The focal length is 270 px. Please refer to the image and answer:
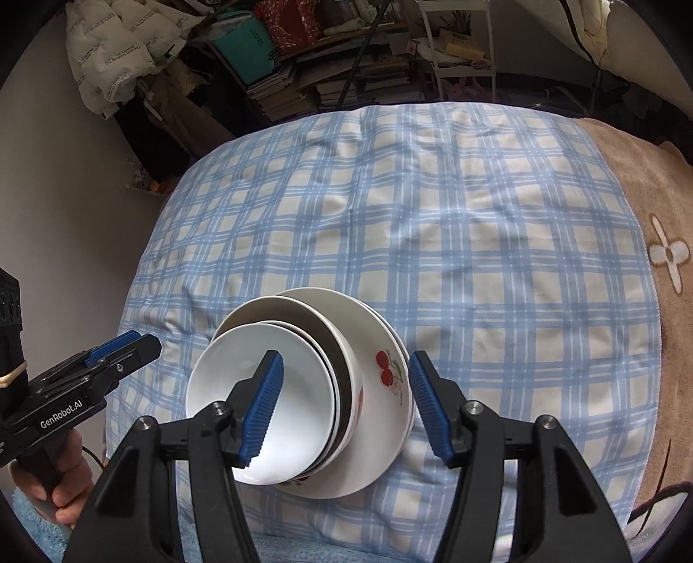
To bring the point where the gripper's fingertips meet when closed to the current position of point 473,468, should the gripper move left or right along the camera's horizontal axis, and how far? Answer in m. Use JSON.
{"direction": "right", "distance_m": 0.031}

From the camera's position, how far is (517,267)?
204 mm

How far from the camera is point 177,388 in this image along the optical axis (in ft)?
0.968

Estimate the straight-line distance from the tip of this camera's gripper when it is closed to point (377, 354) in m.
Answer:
0.084

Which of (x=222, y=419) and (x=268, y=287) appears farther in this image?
(x=268, y=287)

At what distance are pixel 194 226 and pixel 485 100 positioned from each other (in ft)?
3.380

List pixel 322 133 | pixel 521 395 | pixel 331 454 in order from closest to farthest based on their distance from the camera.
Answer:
1. pixel 331 454
2. pixel 521 395
3. pixel 322 133

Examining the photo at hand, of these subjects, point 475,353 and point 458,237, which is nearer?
point 475,353

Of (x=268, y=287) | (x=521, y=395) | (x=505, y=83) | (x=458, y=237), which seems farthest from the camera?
(x=505, y=83)

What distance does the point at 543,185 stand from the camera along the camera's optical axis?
0.213 meters

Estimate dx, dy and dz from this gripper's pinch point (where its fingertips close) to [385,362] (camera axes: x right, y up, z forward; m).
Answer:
(0.030, -0.022, 0.072)

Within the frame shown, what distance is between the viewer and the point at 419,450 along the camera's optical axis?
18.2 centimetres

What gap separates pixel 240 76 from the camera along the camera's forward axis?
711 mm

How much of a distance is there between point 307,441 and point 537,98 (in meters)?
1.401

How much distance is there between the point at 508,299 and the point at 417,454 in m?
0.150

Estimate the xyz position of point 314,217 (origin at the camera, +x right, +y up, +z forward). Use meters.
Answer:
(-0.036, 0.081, 0.300)

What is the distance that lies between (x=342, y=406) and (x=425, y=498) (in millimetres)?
124

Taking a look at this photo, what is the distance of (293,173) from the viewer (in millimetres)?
340

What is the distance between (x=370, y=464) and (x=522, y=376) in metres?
0.139

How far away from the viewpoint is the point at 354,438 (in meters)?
0.196

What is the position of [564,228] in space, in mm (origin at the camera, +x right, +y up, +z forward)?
(214, 58, 192)

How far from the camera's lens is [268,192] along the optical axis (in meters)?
0.349

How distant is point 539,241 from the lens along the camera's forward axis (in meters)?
0.200

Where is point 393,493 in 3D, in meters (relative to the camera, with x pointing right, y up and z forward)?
(0.041, -0.174, 0.175)

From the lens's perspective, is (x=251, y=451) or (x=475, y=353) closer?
(x=251, y=451)

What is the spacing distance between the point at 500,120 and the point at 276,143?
0.355 meters

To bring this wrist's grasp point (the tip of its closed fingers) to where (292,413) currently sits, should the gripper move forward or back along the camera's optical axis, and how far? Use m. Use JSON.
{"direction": "forward", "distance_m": 0.030}
